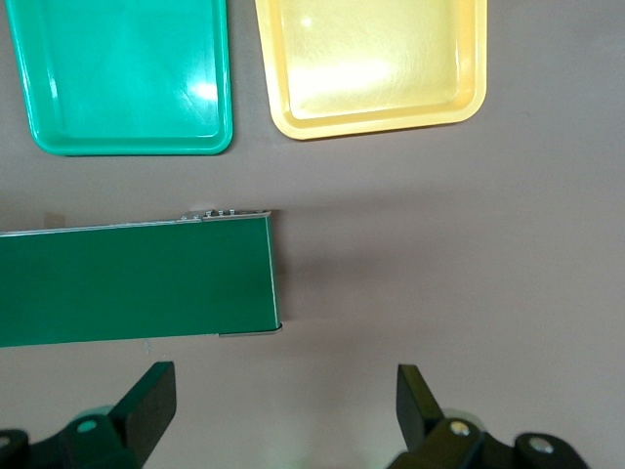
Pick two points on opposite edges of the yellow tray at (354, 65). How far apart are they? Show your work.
True span ≈ 26.7 cm
Edge pixels: (265, 69), (485, 69)
Span in the image = 485 − 265 = 220 px
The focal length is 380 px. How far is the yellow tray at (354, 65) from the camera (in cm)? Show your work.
Depth = focal length × true span / span in the image = 380 × 26.7 / 220 = 46.1 cm
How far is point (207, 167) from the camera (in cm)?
50.5
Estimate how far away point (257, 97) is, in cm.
48.3
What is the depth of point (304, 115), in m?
0.488
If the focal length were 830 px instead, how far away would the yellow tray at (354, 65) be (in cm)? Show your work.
Depth = focal length × true span / span in the image = 830 × 26.7 / 220 = 100.7 cm
